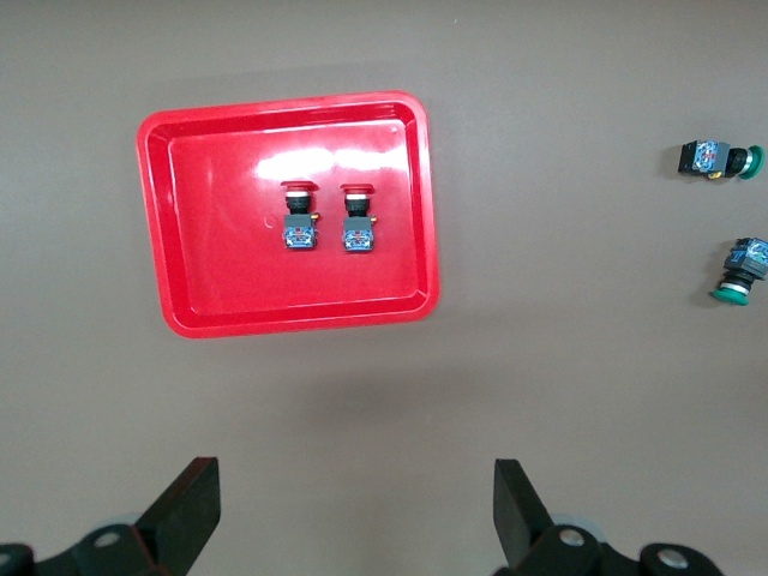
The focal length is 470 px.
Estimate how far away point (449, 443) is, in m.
0.609
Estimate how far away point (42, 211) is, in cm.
56.1
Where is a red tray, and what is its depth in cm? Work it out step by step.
Position in the image: (214, 165)
Endpoints: (148, 227), (431, 203)
Size in pixels = √((431 - 148)² + (227 - 203)²) = 284 px
Physical size ≈ 32.9 cm
Depth = focal length · physical size / size in pixels = 470 · 32.9 / 284 = 54.4 cm
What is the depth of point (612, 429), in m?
0.607
